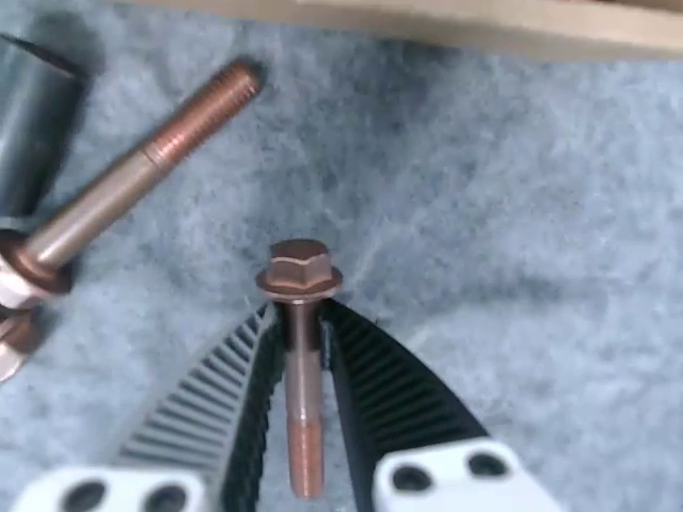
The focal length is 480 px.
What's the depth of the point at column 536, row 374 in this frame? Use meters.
0.137
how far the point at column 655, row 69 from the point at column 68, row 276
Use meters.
0.153
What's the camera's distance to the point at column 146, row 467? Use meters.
0.077
